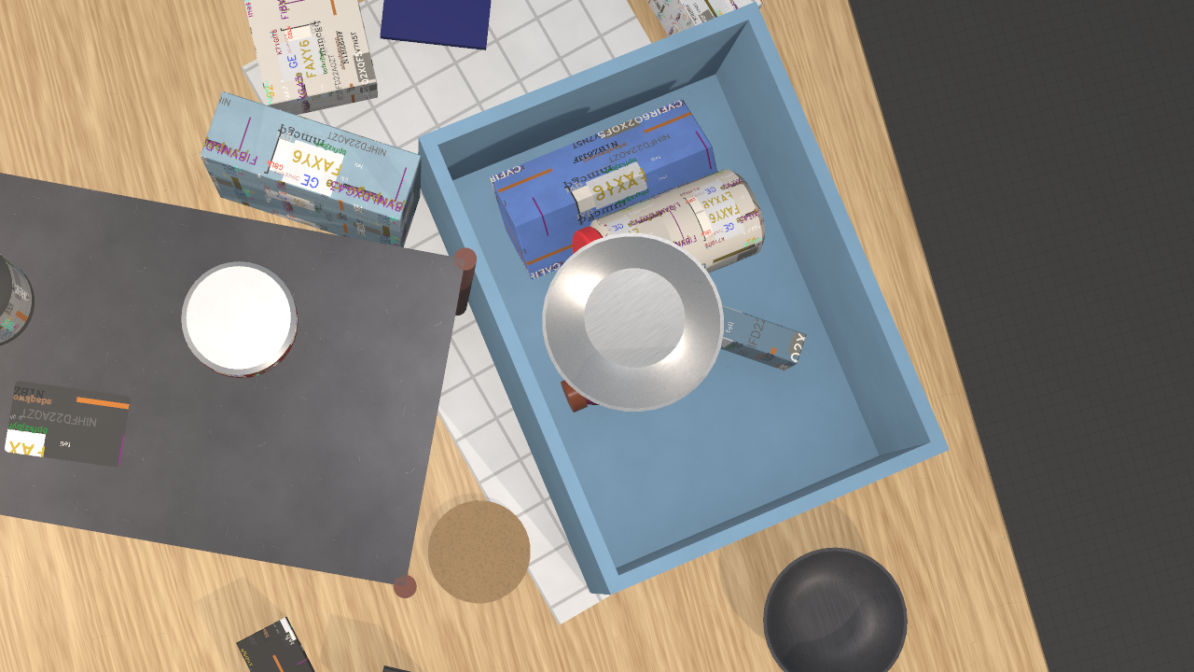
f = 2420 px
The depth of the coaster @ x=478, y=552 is 2.15 m.
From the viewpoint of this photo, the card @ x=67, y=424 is 1.81 m away.
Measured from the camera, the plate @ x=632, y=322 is 2.04 m away.
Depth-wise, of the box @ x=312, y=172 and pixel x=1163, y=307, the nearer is the box @ x=312, y=172.
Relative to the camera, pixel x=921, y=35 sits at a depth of 3.00 m.
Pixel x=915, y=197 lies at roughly 2.98 m from the camera.
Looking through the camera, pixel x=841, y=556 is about 2.15 m away.
